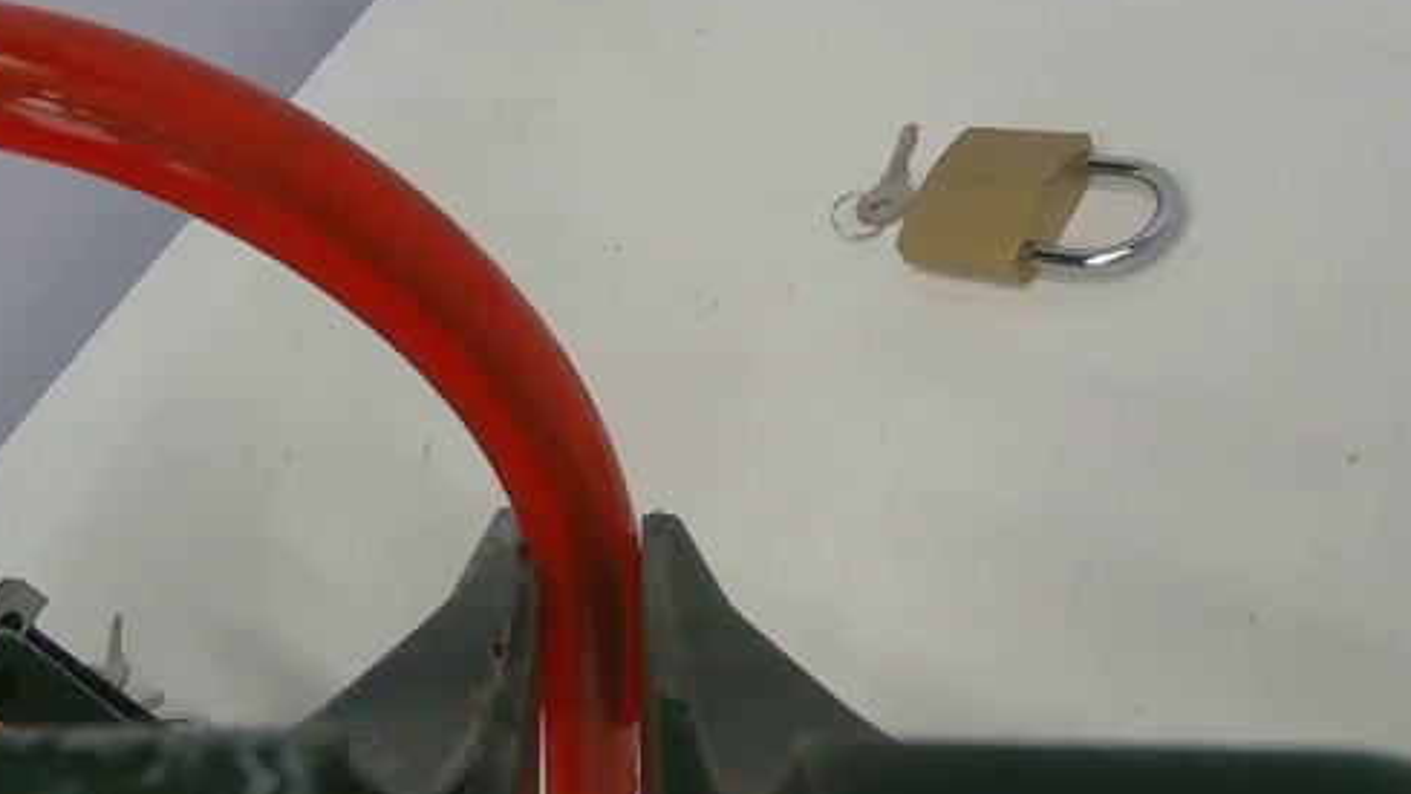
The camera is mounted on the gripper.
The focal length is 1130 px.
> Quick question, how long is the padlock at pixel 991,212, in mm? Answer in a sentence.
Judging from the image, the padlock at pixel 991,212 is about 73 millimetres long.
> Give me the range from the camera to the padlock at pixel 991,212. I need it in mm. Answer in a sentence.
The scene depth at the padlock at pixel 991,212 is 313 millimetres.
